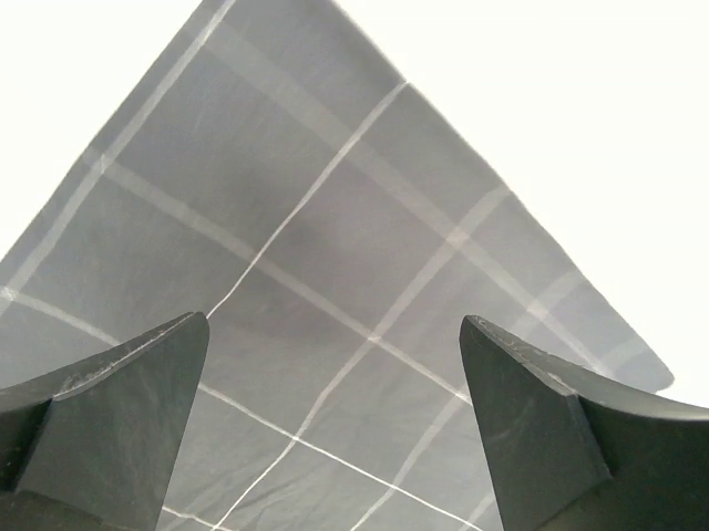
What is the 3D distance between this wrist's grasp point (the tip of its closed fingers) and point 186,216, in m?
0.145

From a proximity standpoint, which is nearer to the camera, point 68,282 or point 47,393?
point 47,393

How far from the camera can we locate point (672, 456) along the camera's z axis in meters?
0.053

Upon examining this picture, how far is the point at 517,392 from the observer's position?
100mm

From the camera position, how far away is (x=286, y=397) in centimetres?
29.4

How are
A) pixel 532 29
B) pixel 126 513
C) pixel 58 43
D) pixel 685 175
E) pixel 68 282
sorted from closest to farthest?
pixel 126 513 < pixel 58 43 < pixel 68 282 < pixel 532 29 < pixel 685 175

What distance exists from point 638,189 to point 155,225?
0.358 metres

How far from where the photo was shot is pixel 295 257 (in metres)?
0.276

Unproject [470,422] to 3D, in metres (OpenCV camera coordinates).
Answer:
(0.097, 0.121, 0.348)

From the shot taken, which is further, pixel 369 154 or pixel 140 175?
pixel 369 154

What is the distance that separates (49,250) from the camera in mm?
236

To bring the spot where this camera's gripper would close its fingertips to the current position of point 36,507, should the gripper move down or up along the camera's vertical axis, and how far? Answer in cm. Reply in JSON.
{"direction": "down", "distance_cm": 2.2}

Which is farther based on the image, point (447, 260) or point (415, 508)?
point (415, 508)

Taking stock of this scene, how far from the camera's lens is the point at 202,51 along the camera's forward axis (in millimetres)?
234

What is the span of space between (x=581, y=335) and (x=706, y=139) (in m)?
0.189

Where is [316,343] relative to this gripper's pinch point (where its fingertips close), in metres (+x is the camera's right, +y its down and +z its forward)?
(-0.017, 0.031, 0.143)

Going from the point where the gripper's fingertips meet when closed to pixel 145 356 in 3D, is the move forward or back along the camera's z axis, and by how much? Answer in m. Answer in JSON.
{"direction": "back", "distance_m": 0.045}

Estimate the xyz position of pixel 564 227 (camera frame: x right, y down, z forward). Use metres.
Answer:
(0.165, -0.035, 0.331)

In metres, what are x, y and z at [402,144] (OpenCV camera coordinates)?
(0.034, -0.082, 0.277)

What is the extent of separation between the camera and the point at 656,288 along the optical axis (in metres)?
0.375

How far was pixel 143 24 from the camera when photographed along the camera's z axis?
22.5cm

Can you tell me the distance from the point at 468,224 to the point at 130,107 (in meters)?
0.221

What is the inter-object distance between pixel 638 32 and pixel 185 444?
42.8cm

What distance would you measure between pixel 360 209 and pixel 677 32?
275 mm

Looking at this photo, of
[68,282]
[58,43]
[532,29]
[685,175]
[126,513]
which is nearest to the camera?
[126,513]

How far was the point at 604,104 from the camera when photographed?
1.032 feet

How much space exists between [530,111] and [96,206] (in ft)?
0.928
